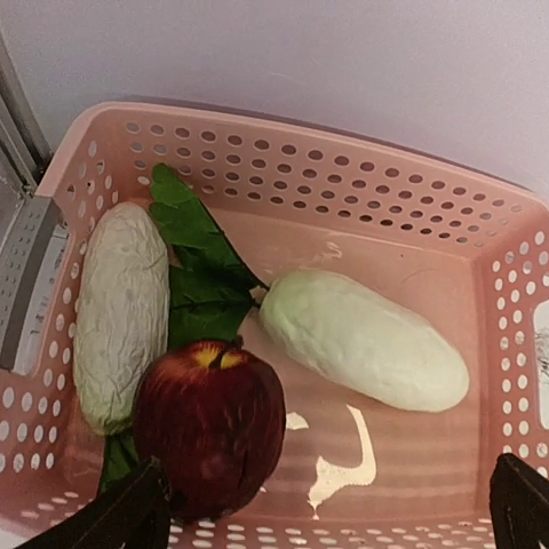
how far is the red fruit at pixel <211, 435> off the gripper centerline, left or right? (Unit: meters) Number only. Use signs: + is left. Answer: +0.046
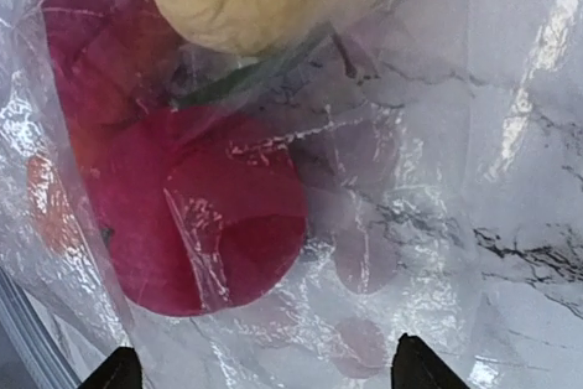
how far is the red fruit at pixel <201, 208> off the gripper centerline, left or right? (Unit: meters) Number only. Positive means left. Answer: +0.018
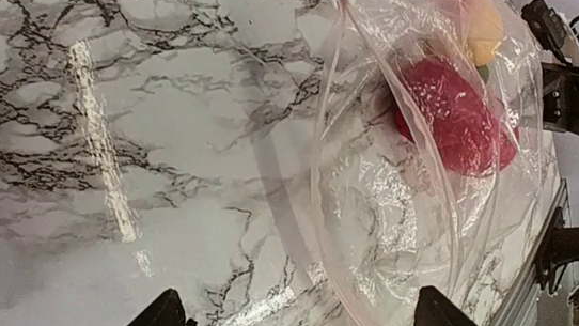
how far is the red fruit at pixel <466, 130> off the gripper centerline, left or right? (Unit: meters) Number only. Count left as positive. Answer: -0.121
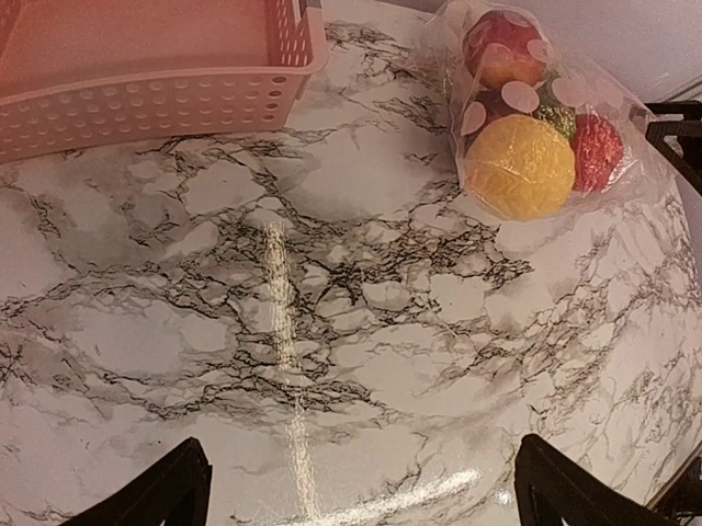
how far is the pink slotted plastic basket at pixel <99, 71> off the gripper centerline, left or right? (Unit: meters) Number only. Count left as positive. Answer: +0.215
